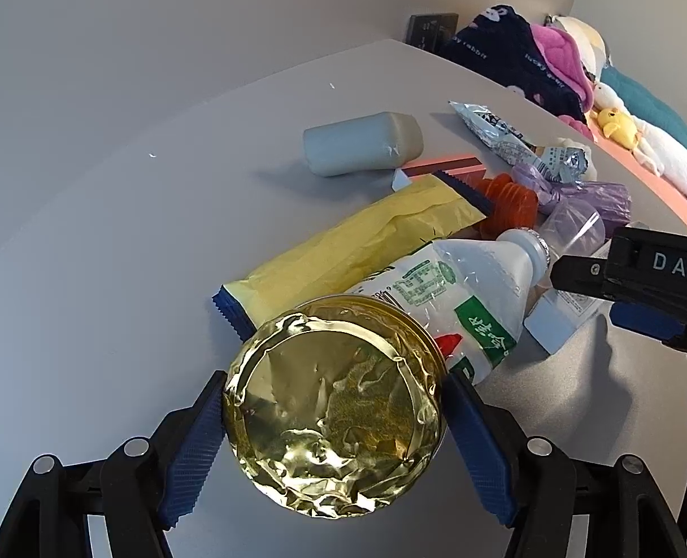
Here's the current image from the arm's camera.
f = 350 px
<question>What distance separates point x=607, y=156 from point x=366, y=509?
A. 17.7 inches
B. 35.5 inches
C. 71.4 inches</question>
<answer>A</answer>
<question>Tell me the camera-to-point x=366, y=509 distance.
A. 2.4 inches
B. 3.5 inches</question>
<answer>B</answer>
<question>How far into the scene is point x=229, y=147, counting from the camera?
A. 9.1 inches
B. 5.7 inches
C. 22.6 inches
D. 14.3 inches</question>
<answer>A</answer>
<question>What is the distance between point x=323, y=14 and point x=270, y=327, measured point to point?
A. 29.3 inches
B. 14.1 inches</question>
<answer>B</answer>
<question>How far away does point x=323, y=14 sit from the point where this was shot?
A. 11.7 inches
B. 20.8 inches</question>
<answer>A</answer>
